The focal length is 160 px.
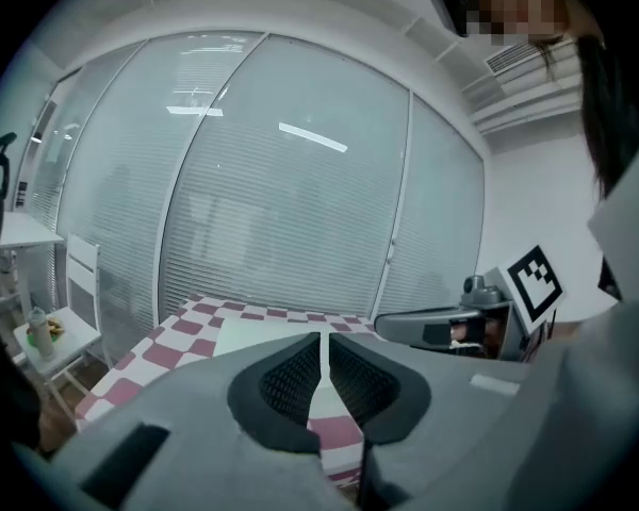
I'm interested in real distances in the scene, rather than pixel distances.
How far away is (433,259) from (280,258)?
982 millimetres

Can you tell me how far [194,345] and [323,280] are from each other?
0.569 meters

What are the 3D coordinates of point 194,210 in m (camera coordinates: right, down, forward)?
(-0.545, -0.197, 0.588)

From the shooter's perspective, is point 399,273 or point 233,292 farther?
point 399,273

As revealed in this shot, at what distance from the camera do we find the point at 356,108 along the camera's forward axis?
2.358ft

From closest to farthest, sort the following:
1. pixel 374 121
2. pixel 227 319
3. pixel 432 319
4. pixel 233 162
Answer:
pixel 432 319 < pixel 227 319 < pixel 233 162 < pixel 374 121

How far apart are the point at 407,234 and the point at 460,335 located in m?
0.882

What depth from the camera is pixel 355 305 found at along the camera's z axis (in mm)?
822

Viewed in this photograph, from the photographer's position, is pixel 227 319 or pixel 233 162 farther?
pixel 233 162

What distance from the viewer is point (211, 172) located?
588mm

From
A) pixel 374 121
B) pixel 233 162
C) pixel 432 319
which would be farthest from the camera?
pixel 374 121

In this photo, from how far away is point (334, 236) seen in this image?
0.759m

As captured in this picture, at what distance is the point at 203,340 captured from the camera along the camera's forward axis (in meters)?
0.347

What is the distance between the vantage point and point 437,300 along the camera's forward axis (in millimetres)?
1006

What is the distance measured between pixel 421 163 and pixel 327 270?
0.935m

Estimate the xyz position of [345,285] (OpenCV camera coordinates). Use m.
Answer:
(0.132, 0.154, 0.797)

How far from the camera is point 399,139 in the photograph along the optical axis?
0.805m

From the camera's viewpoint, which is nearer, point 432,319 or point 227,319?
point 432,319

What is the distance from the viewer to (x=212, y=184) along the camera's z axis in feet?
1.957

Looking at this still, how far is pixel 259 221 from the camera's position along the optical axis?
66.8 centimetres

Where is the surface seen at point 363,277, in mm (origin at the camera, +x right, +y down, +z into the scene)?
(231, 115, 819)

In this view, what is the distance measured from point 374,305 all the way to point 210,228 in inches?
35.17

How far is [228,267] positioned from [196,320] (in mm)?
284
